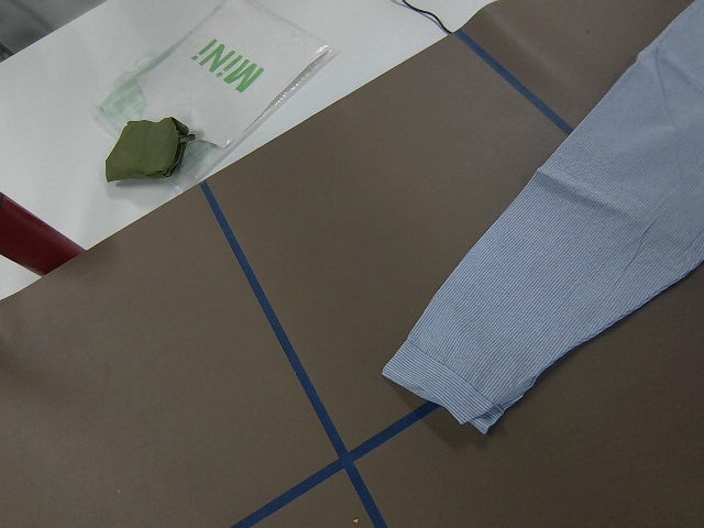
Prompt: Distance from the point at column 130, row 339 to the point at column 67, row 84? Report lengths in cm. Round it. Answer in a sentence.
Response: The distance separating the point at column 67, row 84 and the point at column 130, row 339 is roughly 66 cm.

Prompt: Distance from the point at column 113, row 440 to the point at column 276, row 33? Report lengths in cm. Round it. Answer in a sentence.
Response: The distance separating the point at column 276, row 33 and the point at column 113, row 440 is roughly 72 cm.

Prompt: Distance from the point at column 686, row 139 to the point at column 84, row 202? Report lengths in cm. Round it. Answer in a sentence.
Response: The distance separating the point at column 84, row 202 and the point at column 686, row 139 is roughly 86 cm.

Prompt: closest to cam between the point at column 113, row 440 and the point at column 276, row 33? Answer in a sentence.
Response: Comparing the point at column 113, row 440 with the point at column 276, row 33, the nearer to the camera is the point at column 113, row 440.

